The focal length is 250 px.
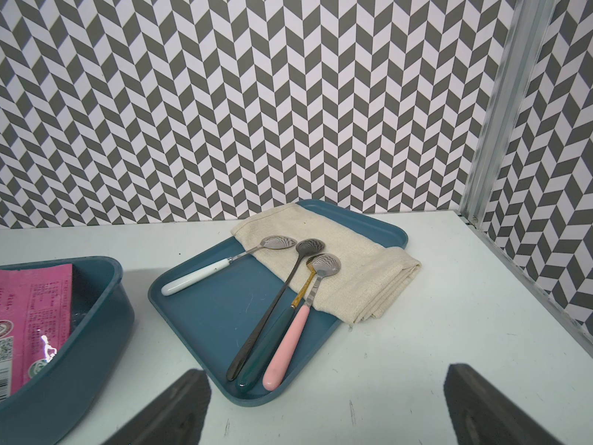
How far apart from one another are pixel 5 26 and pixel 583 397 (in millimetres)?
790

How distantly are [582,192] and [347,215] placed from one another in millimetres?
299

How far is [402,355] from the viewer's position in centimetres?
23.3

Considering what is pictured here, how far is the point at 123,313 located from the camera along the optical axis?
244 mm

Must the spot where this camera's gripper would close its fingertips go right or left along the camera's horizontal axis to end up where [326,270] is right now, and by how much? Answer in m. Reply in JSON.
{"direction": "right", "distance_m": 0.032}

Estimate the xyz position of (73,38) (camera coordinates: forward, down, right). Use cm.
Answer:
(37.7, -25.3, -33.0)

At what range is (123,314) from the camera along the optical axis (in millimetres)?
244

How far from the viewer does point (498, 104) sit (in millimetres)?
398

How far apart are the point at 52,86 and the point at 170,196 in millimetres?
232

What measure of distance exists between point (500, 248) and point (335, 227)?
0.30 meters

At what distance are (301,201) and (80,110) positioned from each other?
40.5cm

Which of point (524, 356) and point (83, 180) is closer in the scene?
point (524, 356)

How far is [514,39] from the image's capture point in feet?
1.19

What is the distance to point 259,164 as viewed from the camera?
0.47 metres

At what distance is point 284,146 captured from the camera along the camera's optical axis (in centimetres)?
45.1

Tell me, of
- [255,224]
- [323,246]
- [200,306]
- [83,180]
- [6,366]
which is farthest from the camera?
[83,180]

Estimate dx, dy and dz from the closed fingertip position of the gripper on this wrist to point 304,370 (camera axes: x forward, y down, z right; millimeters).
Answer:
(135, 75, 1)

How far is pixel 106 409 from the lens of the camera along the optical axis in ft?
0.69

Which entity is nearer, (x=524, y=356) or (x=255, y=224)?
(x=524, y=356)

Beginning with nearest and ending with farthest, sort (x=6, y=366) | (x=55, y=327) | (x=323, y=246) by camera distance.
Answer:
(x=6, y=366), (x=55, y=327), (x=323, y=246)

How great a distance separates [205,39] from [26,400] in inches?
16.66

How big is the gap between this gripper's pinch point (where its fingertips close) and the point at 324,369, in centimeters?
15.4

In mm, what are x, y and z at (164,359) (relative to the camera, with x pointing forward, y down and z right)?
(245, 126, -130)

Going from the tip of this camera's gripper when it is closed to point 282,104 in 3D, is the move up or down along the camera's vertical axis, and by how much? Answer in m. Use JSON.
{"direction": "up", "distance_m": 0.236}

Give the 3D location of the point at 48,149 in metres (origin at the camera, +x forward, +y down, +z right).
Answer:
(0.458, -0.123, -0.449)

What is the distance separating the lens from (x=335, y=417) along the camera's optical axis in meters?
0.19
